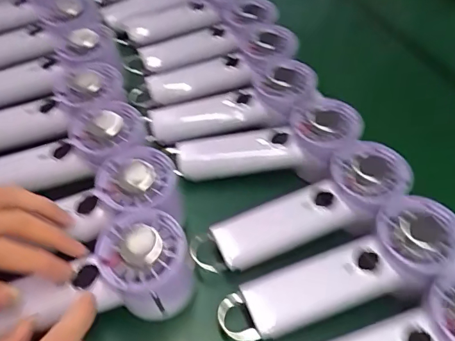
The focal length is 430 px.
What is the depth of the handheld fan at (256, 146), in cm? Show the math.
Edges: (178, 174), (360, 115)
Real size ≈ 18.8 cm
Apparent size = sqrt((360 - 178)^2 + (174 - 115)^2) = 191 px
Distance from the camera = focal length * real size / apparent size = 430 * 18.8 / 191 = 42.3 cm
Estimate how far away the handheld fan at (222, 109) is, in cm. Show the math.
Edges: (152, 139), (317, 77)
Real size ≈ 18.6 cm
Apparent size = sqrt((317 - 152)^2 + (139 - 77)^2) = 176 px
Distance from the camera = focal length * real size / apparent size = 430 * 18.6 / 176 = 45.4 cm
